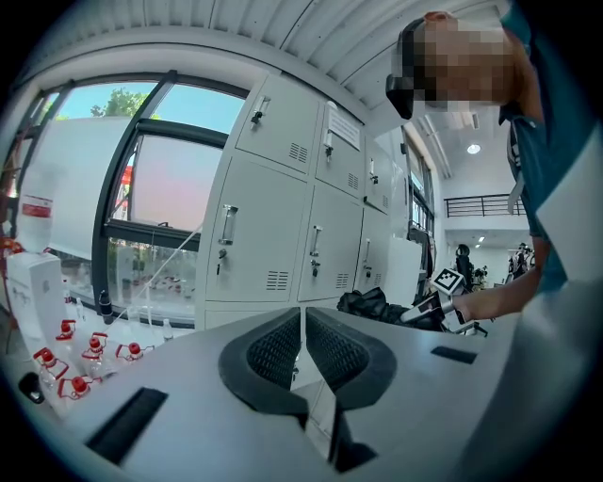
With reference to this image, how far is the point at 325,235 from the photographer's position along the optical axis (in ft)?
1.829

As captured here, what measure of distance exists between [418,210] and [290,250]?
448.9 cm

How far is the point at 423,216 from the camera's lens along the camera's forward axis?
141.84 inches

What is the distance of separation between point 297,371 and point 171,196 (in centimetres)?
140.7

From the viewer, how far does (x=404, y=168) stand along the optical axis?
2.089 metres

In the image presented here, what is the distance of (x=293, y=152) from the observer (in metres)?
0.477

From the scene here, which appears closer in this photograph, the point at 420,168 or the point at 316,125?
the point at 316,125

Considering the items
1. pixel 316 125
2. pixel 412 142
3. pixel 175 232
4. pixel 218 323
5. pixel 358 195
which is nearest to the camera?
pixel 218 323

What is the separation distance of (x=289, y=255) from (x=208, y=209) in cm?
29.2

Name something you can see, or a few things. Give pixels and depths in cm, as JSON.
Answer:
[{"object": "umbrella", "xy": [370, 303], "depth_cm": 37.0}]

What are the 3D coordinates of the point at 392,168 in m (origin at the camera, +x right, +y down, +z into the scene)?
(0.691, -0.552, 0.910)

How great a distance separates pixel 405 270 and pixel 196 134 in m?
1.980

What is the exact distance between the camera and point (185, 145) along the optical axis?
857 millimetres

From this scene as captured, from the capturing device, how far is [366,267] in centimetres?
66.6

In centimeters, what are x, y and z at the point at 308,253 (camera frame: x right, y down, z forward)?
(2.5, 5.0, 52.2)

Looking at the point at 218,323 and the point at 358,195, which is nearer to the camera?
the point at 218,323

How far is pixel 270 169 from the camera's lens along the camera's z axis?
0.439 m

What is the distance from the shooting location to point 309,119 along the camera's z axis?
1.660 feet
